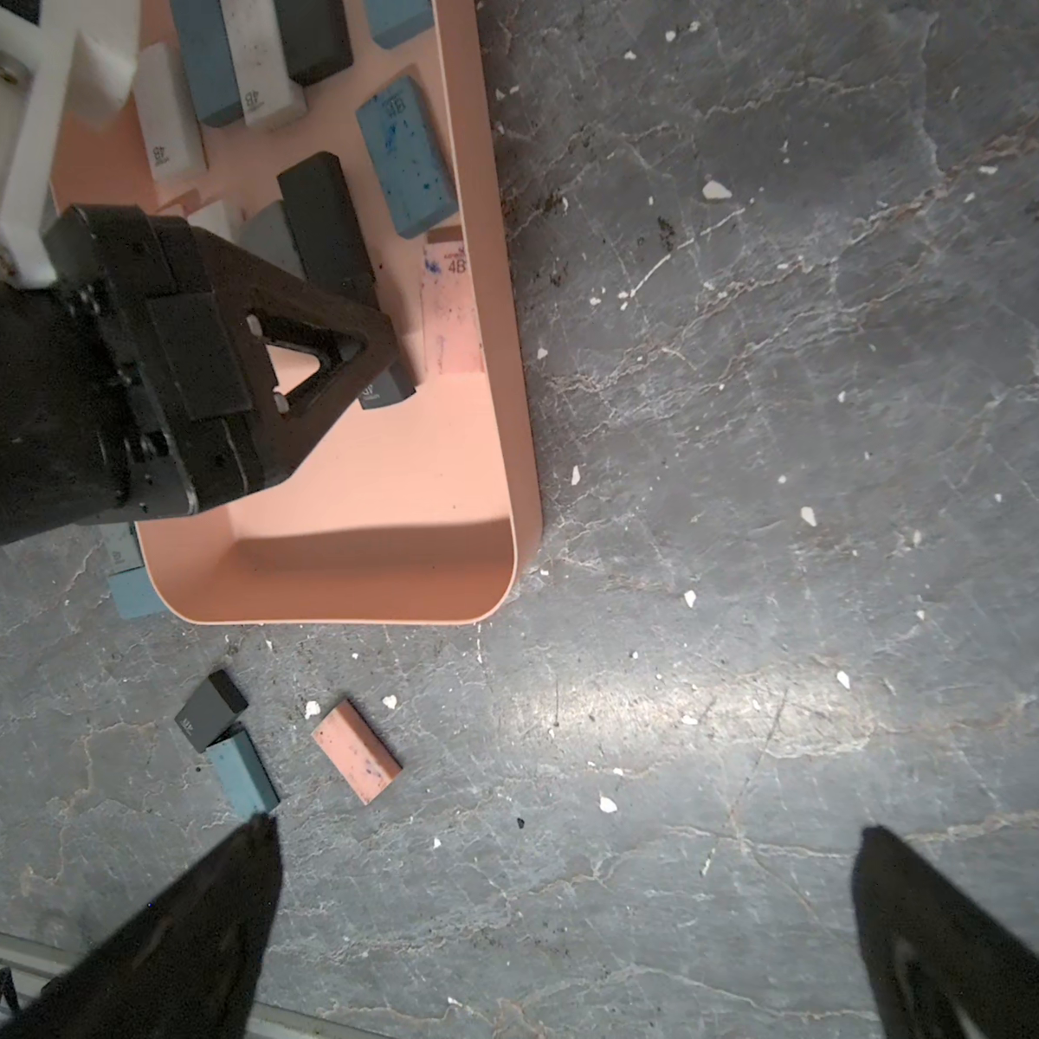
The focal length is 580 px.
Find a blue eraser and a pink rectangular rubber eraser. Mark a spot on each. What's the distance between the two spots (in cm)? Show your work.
Blue eraser: pixel (416, 182), depth ≈ 21.5 cm
Pink rectangular rubber eraser: pixel (346, 738), depth ≈ 28.8 cm
Gap in the image plane ≈ 22.3 cm
Depth gap = 28.8 - 21.5 = 7.3 cm
Straight-line distance = √(gap in the image plane² + depth gap²) = √(22.3² + 7.3²) = 23.5 cm
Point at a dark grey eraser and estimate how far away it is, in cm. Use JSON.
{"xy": [214, 705], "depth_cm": 31.7}
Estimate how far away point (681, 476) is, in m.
0.215
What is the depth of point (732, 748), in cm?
23.2
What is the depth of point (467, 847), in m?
0.289
